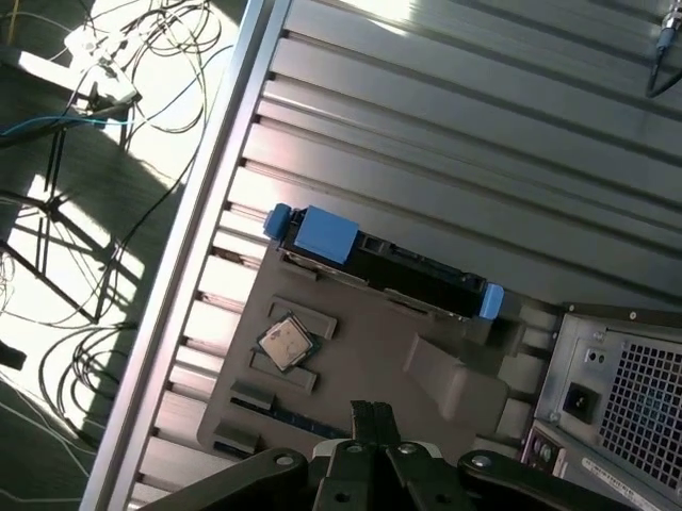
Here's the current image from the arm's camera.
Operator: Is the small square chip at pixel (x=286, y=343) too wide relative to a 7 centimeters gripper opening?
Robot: no
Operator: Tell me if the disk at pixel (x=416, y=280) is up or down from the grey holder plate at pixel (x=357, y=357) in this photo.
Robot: up
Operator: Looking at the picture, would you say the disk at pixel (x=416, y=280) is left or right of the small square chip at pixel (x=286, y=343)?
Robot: right
